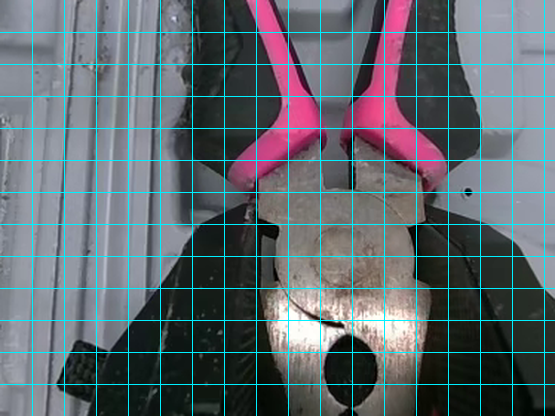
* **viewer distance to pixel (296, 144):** 8.9 cm
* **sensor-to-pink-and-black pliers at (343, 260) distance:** 8.4 cm
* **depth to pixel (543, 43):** 12.1 cm
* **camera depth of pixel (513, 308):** 6.6 cm
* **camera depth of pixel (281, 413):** 8.1 cm
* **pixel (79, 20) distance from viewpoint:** 10.6 cm
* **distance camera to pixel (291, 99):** 9.2 cm
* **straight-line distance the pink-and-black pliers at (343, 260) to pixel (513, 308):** 2.5 cm
